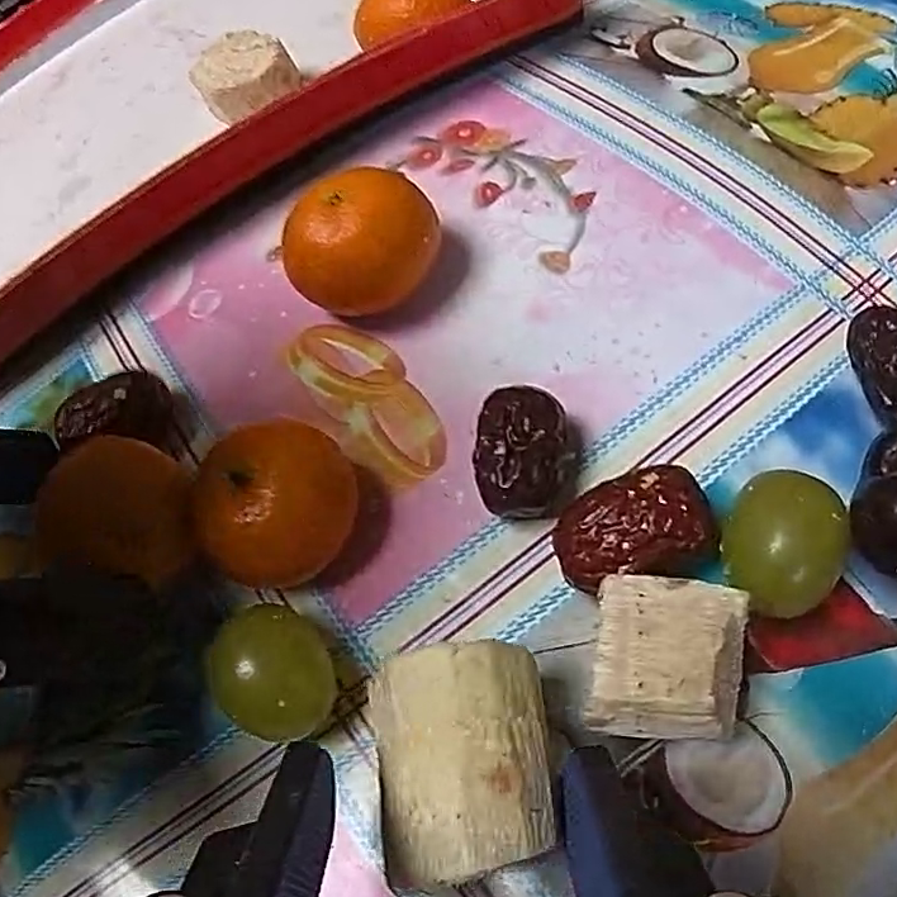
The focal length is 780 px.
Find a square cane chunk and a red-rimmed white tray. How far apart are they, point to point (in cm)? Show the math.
Square cane chunk: at (667, 658), depth ≈ 11.5 cm
Red-rimmed white tray: at (69, 113), depth ≈ 25.0 cm
Offset in the image plane ≈ 27.0 cm
Depth offset = 25.0 − 11.5 = 13.5 cm
Straight-line distance = √(offset in the image plane² + depth offset²) = √(27.0² + 13.5²) = 30.2 cm
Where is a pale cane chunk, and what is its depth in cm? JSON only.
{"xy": [461, 765], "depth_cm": 11.2}
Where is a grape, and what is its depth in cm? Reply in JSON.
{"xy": [784, 525], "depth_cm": 12.3}
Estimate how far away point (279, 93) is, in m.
0.21
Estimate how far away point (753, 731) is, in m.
0.13
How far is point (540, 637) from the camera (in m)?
0.15
